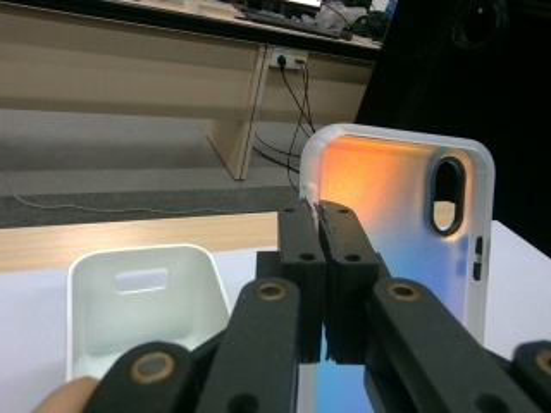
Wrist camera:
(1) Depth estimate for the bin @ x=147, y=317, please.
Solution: 29.6cm
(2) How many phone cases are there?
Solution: One
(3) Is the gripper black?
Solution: Yes, it is
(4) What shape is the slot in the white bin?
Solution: Rounded rectangle
